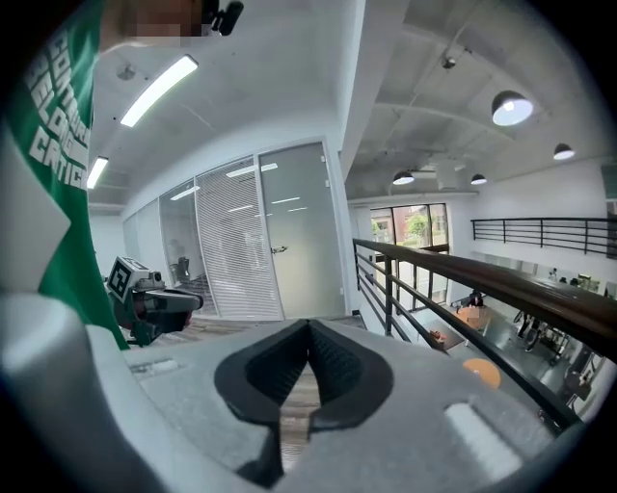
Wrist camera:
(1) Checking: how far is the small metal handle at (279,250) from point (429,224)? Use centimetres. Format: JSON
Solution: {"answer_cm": 482.7}
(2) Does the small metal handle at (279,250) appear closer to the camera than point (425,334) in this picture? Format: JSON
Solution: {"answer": false}
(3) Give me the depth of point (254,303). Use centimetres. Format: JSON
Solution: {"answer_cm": 185.9}
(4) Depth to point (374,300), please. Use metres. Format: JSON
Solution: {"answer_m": 1.510}
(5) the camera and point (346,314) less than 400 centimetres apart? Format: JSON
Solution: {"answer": true}
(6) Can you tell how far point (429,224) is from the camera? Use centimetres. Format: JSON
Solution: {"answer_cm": 393.6}
